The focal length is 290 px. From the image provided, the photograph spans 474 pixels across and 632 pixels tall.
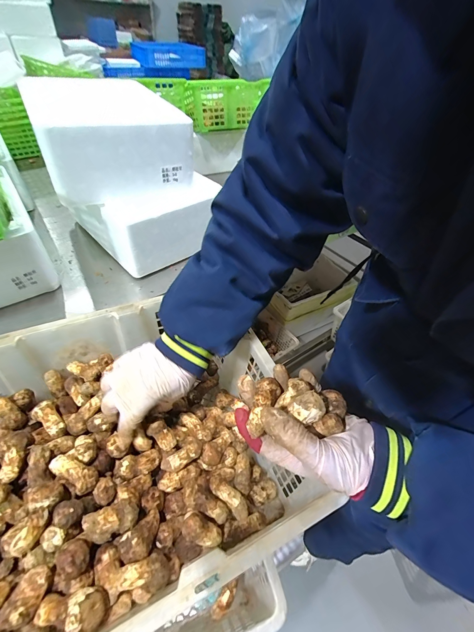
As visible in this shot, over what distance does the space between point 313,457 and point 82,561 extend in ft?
0.808

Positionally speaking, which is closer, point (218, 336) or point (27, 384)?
point (218, 336)

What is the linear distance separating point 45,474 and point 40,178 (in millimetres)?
810

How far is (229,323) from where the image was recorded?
0.345 metres

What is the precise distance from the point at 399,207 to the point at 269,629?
1.496 ft

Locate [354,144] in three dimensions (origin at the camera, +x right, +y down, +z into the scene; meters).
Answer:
(0.081, -0.118, 0.198)

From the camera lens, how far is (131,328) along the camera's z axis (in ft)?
1.495

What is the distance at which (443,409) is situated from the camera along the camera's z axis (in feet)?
1.012

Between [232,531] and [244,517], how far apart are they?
21 mm

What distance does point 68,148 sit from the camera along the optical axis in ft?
1.289

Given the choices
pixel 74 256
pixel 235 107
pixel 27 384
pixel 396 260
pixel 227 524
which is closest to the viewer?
pixel 396 260

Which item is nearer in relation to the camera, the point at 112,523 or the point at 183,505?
the point at 112,523

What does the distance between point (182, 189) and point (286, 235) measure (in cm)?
30.6

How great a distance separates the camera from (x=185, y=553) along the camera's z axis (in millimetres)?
340

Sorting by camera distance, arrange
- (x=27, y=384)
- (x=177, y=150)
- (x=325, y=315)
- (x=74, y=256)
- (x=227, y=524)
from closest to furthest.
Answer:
(x=227, y=524), (x=27, y=384), (x=177, y=150), (x=74, y=256), (x=325, y=315)

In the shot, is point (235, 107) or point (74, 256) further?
point (235, 107)

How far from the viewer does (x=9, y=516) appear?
315 millimetres

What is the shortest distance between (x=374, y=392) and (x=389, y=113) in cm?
34.5

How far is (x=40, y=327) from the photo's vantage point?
40.3 centimetres

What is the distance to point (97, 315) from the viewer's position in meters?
0.426

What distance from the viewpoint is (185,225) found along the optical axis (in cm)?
53.1

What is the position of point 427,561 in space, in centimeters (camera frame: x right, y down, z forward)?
(12.9, 16.6, 19.6)

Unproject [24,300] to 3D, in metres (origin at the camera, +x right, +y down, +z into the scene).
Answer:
(-0.359, -0.026, 0.489)
